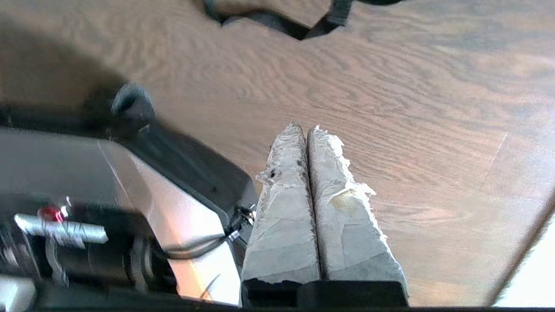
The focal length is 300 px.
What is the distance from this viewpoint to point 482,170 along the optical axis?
572 mm

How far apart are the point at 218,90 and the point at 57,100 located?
1.124 feet

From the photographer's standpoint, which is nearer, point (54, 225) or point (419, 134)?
point (54, 225)

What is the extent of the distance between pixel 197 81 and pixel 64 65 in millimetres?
264

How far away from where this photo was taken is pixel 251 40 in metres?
0.51

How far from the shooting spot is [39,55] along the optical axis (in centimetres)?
56.9

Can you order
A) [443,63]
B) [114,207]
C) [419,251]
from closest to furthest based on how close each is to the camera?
1. [114,207]
2. [443,63]
3. [419,251]

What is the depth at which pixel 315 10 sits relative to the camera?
477 mm

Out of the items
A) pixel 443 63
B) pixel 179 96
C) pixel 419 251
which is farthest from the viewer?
pixel 419 251

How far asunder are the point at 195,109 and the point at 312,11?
0.28 meters

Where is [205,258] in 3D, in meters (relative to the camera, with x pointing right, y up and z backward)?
(-0.100, -0.141, -0.413)

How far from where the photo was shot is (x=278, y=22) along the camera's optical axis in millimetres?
485

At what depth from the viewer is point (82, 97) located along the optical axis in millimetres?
597

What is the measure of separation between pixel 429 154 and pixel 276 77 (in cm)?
32.4

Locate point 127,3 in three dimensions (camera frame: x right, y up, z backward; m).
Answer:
(-0.256, 0.259, -0.508)

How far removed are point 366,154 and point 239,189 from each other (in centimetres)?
26.1

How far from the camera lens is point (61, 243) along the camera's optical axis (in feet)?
1.41

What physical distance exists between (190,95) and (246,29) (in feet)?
0.53

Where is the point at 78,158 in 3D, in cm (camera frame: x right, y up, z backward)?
(-23.5, -0.3, -35.2)

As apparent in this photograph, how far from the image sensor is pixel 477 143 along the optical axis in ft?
1.80

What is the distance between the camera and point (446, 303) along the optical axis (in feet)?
2.42

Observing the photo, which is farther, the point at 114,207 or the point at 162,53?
the point at 162,53

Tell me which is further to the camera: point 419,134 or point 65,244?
point 419,134
